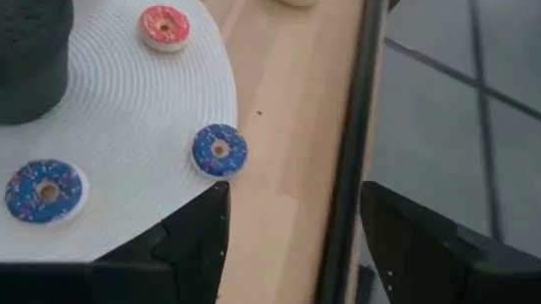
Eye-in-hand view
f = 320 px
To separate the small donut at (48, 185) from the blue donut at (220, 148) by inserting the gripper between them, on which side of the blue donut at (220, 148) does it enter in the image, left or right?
Left

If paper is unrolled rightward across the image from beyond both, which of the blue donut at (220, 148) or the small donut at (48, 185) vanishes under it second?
The blue donut

